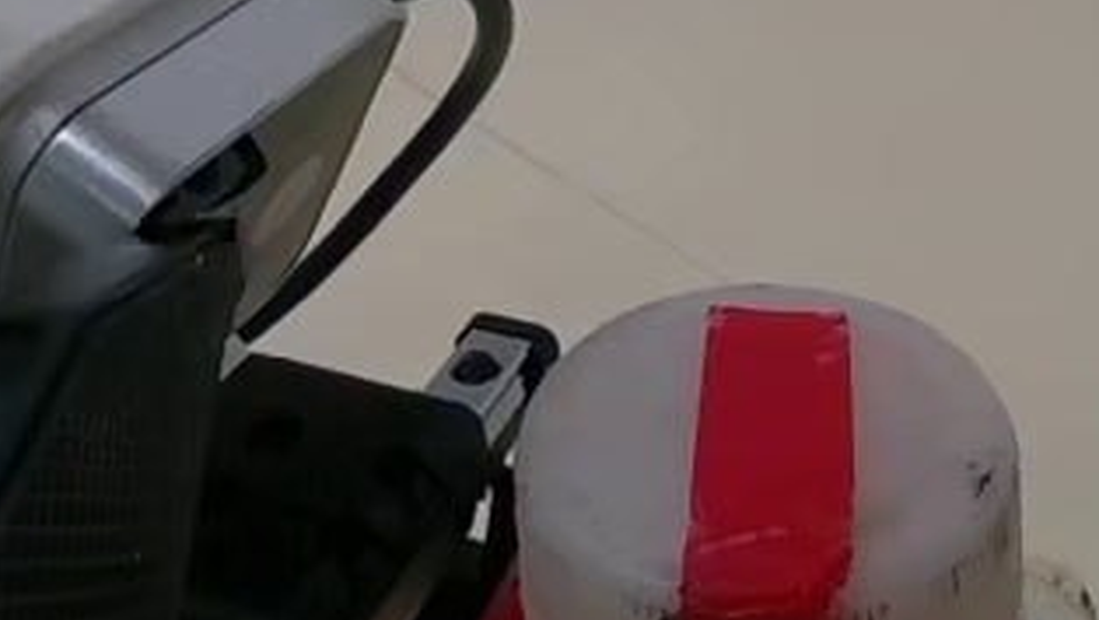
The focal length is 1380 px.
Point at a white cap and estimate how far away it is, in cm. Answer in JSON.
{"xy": [771, 551], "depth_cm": 8.9}
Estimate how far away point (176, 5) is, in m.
0.116
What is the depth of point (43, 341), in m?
0.073
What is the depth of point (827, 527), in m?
0.090
